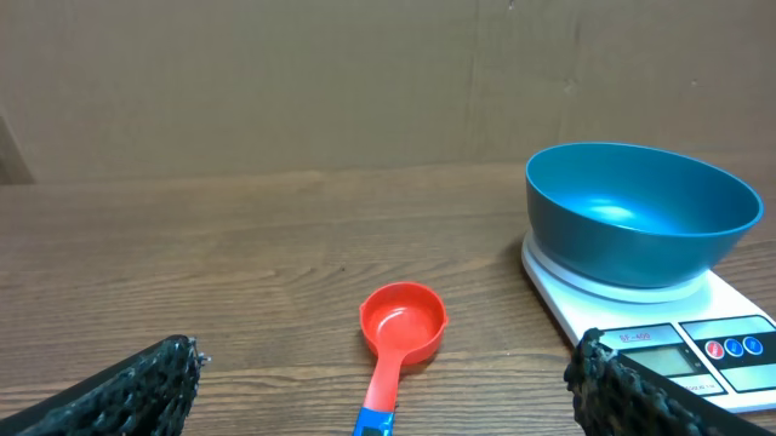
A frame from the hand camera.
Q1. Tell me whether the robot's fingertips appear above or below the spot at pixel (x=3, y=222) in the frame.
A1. below

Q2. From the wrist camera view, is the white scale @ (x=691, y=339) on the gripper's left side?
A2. no

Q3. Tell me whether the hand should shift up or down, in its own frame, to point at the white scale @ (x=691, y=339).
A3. down

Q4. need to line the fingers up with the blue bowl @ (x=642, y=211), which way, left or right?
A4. right

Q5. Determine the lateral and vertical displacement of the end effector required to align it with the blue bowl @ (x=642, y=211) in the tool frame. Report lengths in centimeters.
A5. right 24.7 centimeters, down 8.9 centimeters

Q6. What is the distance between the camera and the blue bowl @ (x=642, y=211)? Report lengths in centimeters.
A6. ~38.3 centimeters

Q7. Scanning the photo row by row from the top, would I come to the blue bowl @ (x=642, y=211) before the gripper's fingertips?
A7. yes

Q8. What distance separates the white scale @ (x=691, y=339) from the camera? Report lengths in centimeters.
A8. ~28.0 centimeters

